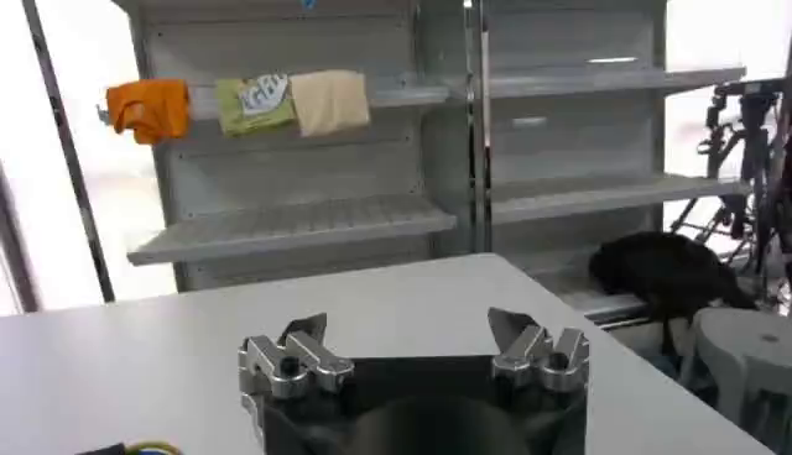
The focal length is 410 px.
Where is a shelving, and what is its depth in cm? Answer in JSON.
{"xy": [328, 221], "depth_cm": 125.2}
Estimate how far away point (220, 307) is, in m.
0.552
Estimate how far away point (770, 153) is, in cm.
150.9
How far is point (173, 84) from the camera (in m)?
1.023
